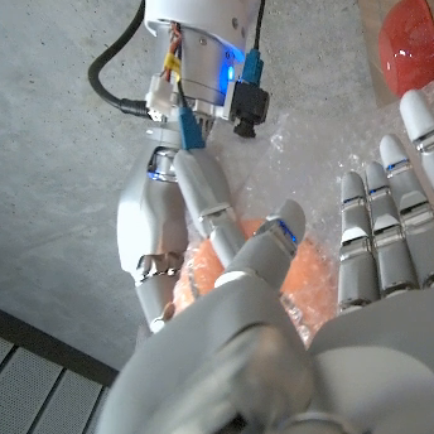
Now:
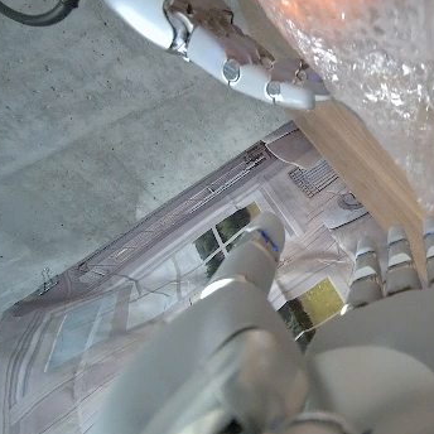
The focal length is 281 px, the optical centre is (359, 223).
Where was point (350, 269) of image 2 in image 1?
out of view
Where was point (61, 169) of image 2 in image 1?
hidden
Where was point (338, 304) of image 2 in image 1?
hidden
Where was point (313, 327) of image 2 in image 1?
hidden
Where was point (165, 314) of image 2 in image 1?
hidden
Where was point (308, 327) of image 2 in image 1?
hidden
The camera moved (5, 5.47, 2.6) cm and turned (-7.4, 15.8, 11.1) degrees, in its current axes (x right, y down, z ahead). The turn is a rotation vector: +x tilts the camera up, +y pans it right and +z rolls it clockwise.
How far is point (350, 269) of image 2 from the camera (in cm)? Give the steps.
Match in image 1: out of view, so can't triangulate
Depth by eye ≈ 59.4 cm
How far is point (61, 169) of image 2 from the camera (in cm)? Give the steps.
Match in image 1: hidden, so can't triangulate
Depth by eye ≈ 76.7 cm
